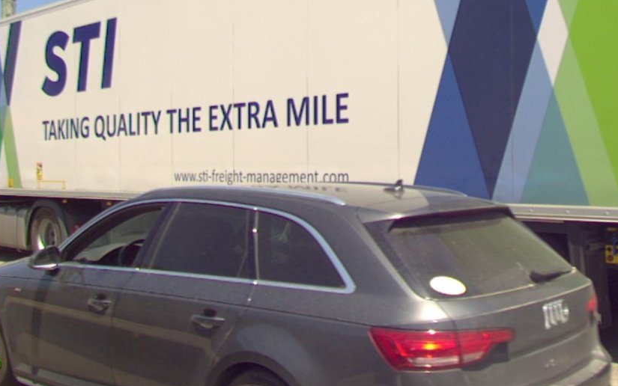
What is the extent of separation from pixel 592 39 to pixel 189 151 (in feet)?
16.8

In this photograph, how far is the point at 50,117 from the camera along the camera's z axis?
1159 centimetres

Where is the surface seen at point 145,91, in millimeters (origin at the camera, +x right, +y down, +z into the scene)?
(-2070, -1274, 9752)

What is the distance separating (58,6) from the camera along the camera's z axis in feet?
37.1

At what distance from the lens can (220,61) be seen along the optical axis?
28.2 feet

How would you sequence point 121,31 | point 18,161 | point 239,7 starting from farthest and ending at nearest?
1. point 18,161
2. point 121,31
3. point 239,7

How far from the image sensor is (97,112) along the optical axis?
34.8 ft

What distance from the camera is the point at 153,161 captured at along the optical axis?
966 cm

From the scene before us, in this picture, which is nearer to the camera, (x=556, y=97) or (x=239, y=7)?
(x=556, y=97)

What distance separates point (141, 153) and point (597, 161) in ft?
20.2

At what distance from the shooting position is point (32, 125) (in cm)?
1205

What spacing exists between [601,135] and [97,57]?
293 inches

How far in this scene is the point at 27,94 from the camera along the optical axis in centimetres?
1215

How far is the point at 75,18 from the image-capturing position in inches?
433

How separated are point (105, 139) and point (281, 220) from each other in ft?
25.0

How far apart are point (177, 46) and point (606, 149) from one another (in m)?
5.57

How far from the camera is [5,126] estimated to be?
12.9 metres

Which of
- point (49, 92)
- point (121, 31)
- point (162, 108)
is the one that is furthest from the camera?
point (49, 92)

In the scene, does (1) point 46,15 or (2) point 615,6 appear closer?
(2) point 615,6

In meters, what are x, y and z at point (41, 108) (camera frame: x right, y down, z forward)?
(-4.06, -1.27, 11.78)

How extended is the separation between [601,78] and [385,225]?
3.18 metres

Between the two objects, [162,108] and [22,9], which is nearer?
[162,108]

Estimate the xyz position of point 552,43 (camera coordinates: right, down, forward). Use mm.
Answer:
(1904, -1141, 5669)
